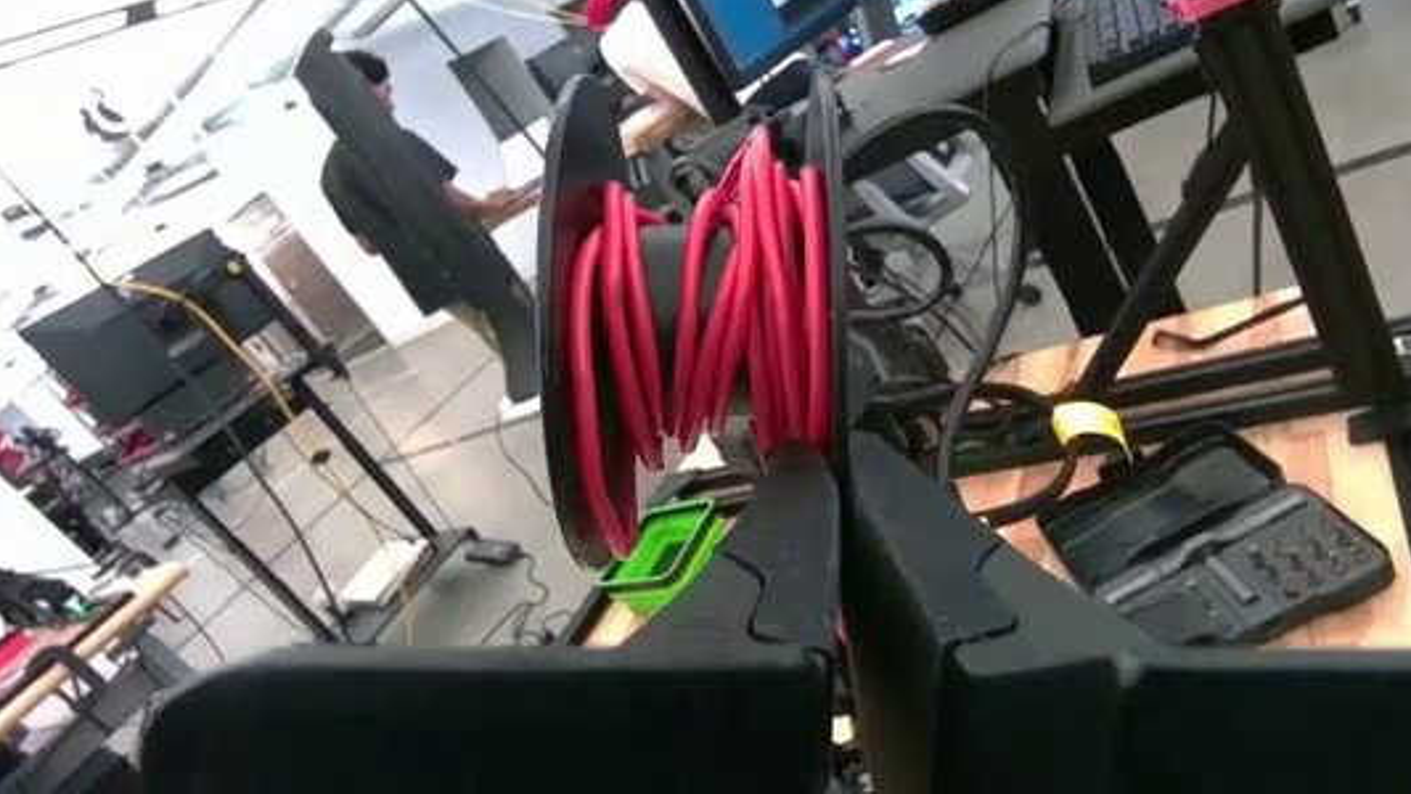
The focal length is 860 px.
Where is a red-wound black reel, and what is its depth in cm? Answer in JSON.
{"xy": [612, 387], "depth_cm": 11.5}
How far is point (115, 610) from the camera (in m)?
2.168
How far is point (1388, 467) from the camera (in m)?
0.563
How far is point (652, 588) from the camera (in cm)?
85.7
